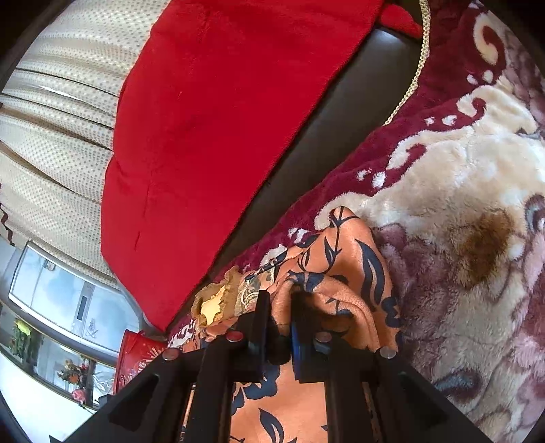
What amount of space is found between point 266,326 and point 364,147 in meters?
0.220

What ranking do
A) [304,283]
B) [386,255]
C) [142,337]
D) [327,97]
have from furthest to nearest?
[142,337] → [327,97] → [386,255] → [304,283]

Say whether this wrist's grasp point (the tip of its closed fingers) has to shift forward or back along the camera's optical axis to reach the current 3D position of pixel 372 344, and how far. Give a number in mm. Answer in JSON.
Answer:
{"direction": "back", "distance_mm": 46}

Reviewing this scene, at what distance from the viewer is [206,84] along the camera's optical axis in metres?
0.266

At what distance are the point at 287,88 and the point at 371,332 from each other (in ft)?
0.934

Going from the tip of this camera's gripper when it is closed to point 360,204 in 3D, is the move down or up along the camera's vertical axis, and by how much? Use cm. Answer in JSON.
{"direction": "up", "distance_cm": 6.7}

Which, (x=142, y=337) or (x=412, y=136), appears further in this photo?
(x=142, y=337)

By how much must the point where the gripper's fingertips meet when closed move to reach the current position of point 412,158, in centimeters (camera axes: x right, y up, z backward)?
(12.0, 10.7, -1.8)

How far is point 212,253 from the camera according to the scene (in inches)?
16.13

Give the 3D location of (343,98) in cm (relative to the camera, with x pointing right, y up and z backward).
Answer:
(8.3, 17.3, -20.8)

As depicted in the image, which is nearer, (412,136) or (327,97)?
(412,136)

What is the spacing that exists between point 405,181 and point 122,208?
2.327ft

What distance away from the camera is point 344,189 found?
0.204 m

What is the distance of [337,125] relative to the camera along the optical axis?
0.227 meters

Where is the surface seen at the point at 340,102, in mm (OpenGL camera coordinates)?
(80, 169, -212)

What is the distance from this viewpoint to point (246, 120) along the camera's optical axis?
271 millimetres

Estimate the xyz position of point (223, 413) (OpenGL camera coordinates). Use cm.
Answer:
(-1.6, -5.2, -4.4)

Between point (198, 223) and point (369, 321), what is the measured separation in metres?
0.371

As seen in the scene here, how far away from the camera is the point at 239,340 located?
0.077 m

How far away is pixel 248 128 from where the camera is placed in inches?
10.83

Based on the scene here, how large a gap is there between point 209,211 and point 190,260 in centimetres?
15.1

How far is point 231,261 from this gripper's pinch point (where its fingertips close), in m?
0.273

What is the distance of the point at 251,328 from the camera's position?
0.088 meters

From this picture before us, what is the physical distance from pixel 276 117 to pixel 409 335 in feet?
0.924

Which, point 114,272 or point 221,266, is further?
point 114,272

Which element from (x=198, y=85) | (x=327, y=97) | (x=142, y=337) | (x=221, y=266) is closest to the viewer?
(x=327, y=97)

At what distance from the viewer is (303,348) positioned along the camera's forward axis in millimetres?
74
